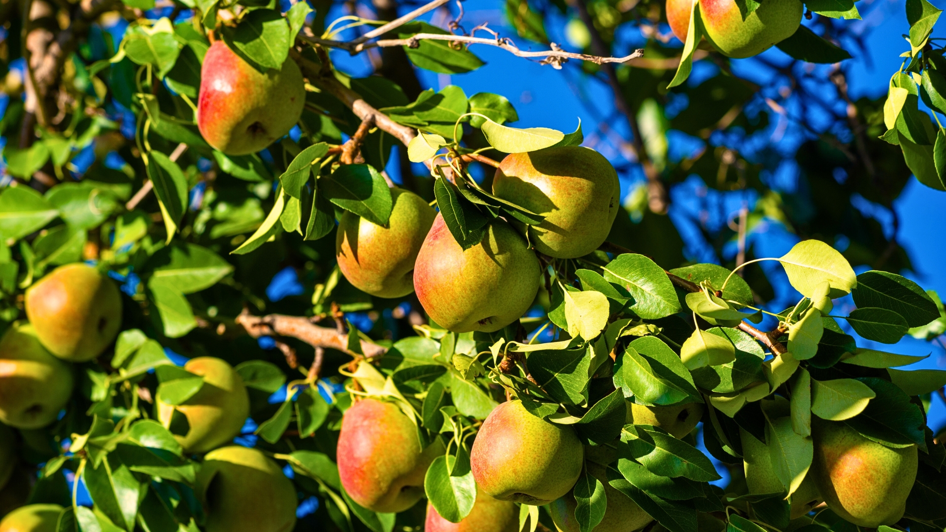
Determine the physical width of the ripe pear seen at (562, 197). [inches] Roughly 2.7 inches.
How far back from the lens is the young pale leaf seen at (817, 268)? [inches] I'd say 23.3 inches.
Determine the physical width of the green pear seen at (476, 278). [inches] 2.6 inches
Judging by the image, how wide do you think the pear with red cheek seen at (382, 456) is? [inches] Close to 2.6 inches.
